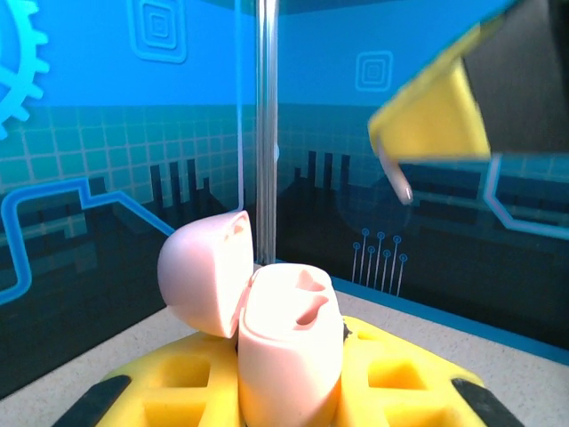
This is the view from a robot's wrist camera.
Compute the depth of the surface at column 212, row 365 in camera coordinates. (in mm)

66mm.

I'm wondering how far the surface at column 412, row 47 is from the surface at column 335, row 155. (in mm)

261mm.

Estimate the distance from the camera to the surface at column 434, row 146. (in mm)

131mm.

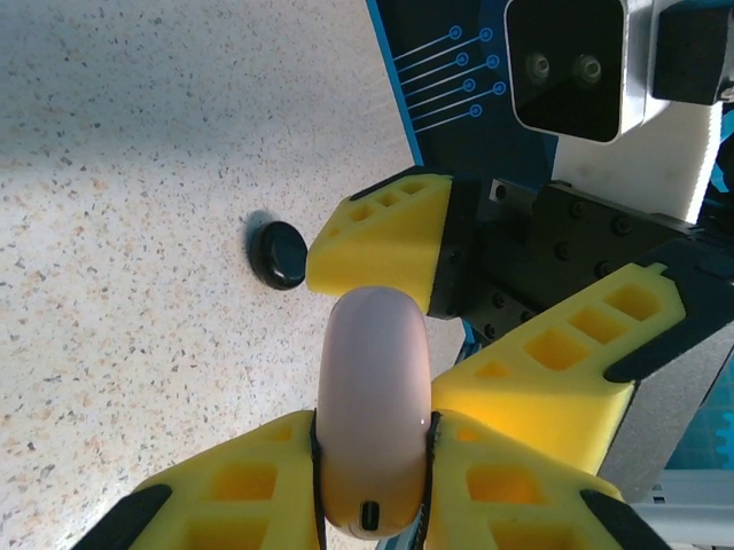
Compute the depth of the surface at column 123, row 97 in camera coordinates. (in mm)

239mm.

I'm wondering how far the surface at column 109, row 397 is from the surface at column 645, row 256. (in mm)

217mm.

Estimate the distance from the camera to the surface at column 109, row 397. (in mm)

203mm.

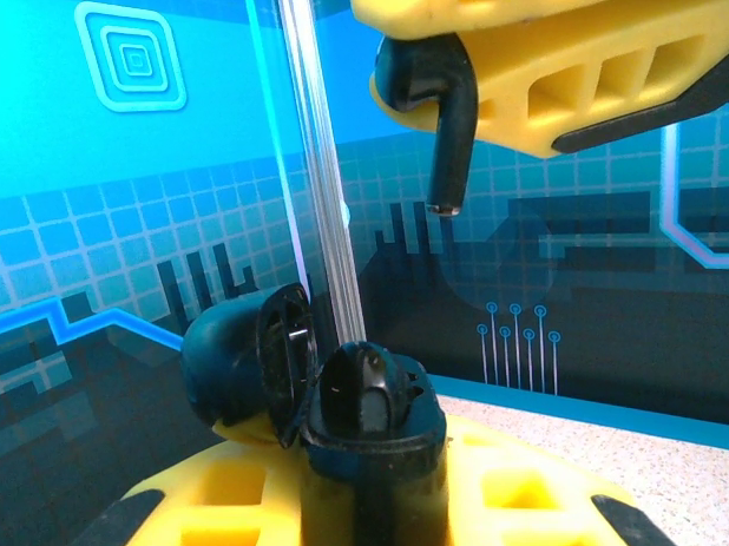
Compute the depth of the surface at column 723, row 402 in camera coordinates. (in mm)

565mm.

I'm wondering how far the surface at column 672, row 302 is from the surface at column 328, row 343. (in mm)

538mm.

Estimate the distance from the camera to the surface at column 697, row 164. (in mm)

508mm.

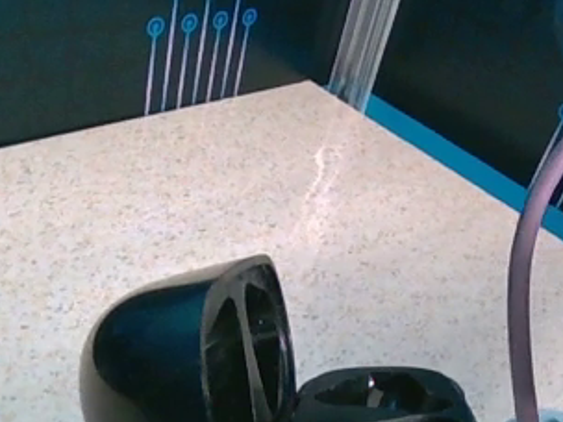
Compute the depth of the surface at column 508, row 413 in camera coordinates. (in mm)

469mm.

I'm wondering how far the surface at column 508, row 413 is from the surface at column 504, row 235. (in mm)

228mm.

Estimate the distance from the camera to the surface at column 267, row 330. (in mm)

86mm.

